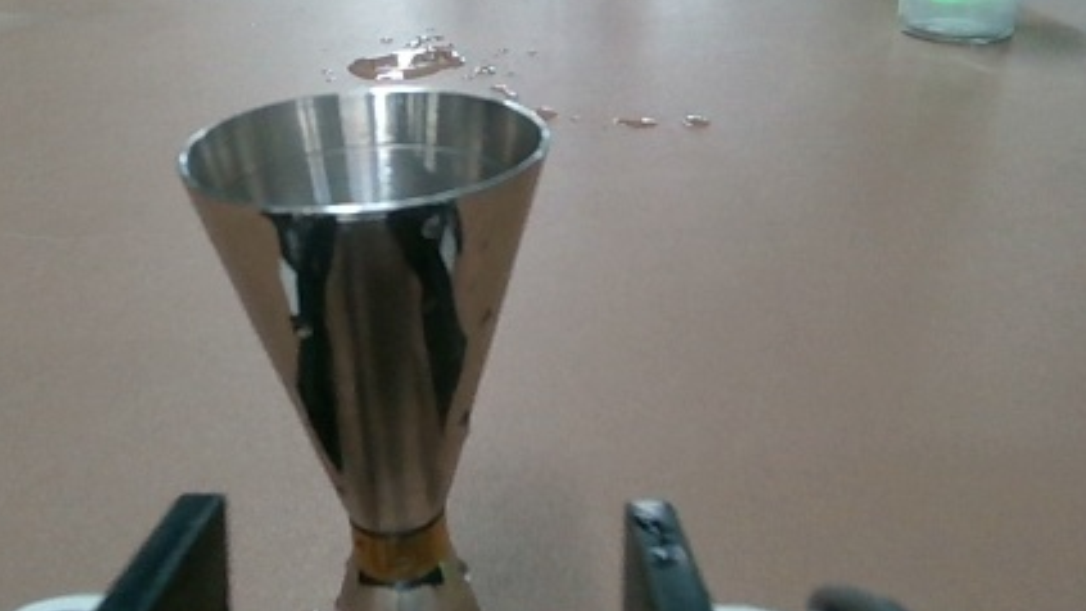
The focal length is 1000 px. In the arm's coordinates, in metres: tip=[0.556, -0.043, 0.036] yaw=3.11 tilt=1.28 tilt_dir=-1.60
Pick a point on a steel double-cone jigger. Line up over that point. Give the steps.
Steel double-cone jigger: pixel (360, 214)
Going straight down, the gripper lands at: (422, 574)
Offset right in the image ≈ 0.001 m
Offset up in the image ≈ -0.031 m, ignoring height (the point only appears above the landing spot because of the viewpoint)
Image right, in the arm's axes = (cos(yaw), sin(yaw)) = (cos(3.11), sin(3.11)) = (-1.000, 0.032)
Image up, in the arm's axes = (-sin(yaw), cos(yaw)) = (-0.032, -1.000)
Move = offset right × image right + offset up × image up = 0.001 × (-1.000, 0.032) + (-0.031) × (-0.032, -1.000) = (0.000, 0.031) m
Goal = tip + move = (0.556, -0.043) + (0.000, 0.031) = (0.556, -0.012) m
Length of the move = √(0.000² + 0.031²) = 0.031 m
Lined up already (within 0.02 m)? 0.031 ≥ 0.02, so no
